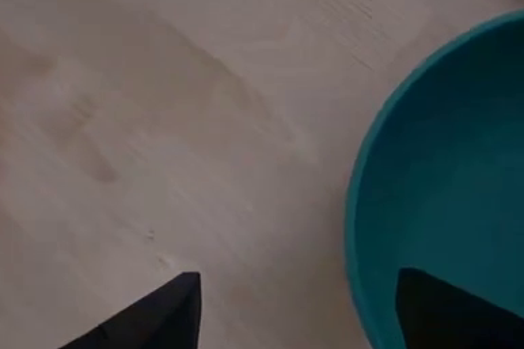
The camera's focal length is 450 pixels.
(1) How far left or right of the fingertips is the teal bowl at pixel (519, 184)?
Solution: right: 10.5 cm
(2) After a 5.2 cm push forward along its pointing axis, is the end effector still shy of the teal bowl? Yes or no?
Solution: yes
